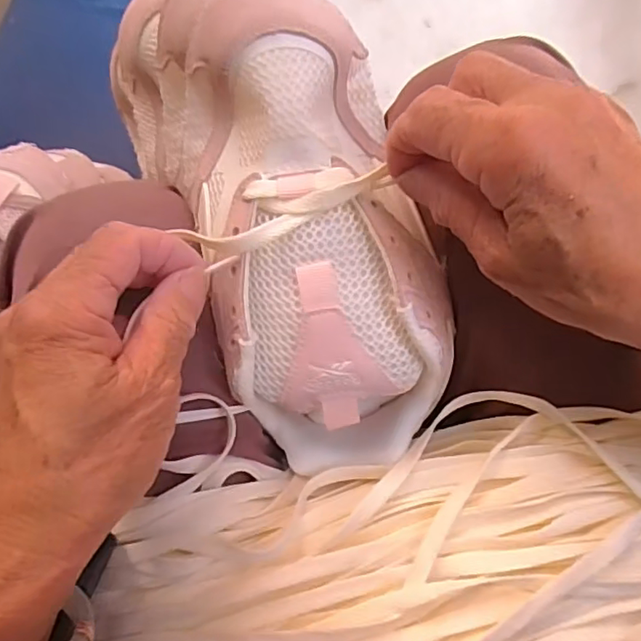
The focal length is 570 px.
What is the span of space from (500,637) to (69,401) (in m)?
0.190

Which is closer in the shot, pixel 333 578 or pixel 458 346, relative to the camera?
pixel 333 578

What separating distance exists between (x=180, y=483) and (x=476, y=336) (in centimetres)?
15.3

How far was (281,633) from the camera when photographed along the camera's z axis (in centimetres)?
24.5

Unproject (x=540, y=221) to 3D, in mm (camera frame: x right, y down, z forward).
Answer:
(67, -30, 174)

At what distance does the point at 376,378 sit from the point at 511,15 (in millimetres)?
642

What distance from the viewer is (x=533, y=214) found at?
174 millimetres

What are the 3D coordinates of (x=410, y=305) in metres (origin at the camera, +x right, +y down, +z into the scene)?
(0.037, -0.006, 0.233)

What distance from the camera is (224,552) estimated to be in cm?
25.2

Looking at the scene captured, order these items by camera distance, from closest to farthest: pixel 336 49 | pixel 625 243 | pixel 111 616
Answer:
pixel 625 243, pixel 336 49, pixel 111 616

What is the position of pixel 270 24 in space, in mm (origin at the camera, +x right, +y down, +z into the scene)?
(-20, -116, 220)

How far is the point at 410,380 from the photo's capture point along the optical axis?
0.249 meters

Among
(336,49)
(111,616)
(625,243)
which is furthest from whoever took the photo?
(111,616)

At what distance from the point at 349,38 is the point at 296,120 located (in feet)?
0.166

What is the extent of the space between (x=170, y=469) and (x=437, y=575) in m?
0.125

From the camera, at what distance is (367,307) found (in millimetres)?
240

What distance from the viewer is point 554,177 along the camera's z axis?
168 mm

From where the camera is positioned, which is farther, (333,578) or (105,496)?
(333,578)

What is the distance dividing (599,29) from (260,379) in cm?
68.6

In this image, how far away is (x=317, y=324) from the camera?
0.783 ft

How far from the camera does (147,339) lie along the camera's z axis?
20.2 centimetres

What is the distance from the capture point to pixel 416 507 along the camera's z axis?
0.259m

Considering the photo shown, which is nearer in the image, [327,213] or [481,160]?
[481,160]
